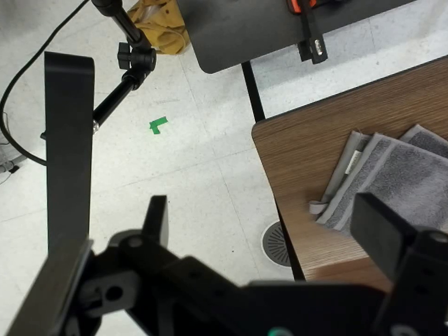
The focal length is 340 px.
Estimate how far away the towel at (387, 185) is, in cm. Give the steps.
True size ≈ 17.2 cm
Edge pixels: (356, 164), (445, 223)
Apparent size = √((445 − 356)² + (223 − 164)²) = 107 px
Depth = focal length × true size ÷ apparent size = 340 × 17.2 ÷ 107 = 54.7 cm
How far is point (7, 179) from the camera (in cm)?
161.5
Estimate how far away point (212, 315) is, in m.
0.077
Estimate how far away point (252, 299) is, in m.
0.079
